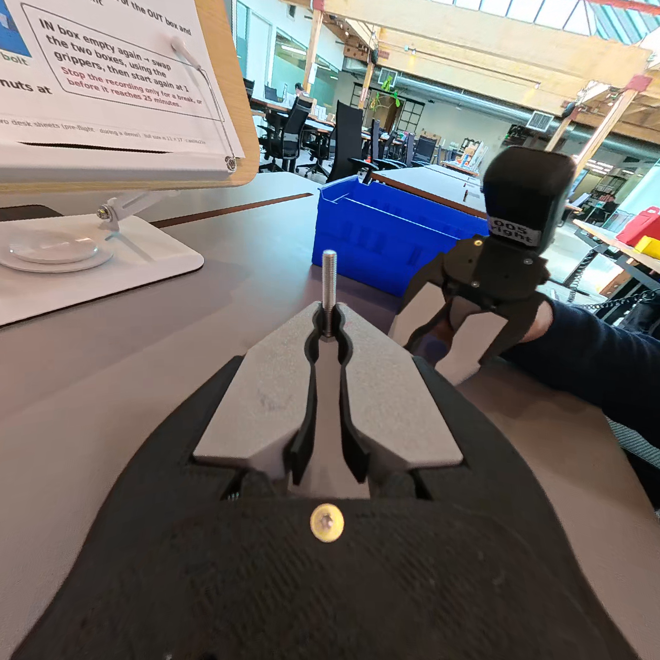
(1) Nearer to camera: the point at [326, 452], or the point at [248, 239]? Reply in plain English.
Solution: For the point at [326, 452] versus the point at [248, 239], closer to the camera is the point at [326, 452].
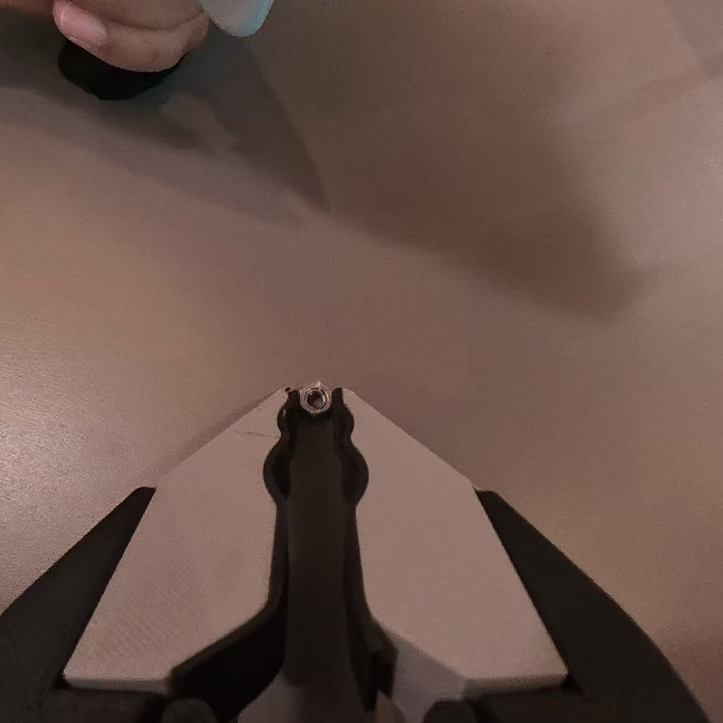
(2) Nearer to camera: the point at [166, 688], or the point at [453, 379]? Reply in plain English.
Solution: For the point at [166, 688] versus the point at [453, 379], closer to the camera is the point at [166, 688].
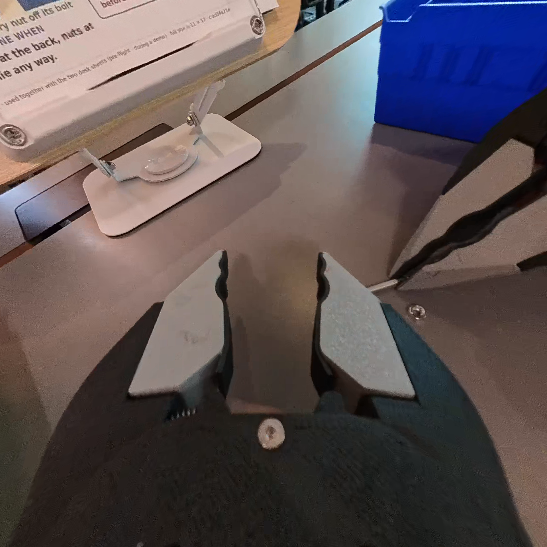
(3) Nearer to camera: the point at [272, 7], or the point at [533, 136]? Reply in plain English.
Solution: For the point at [272, 7] versus the point at [533, 136], closer to the camera is the point at [533, 136].
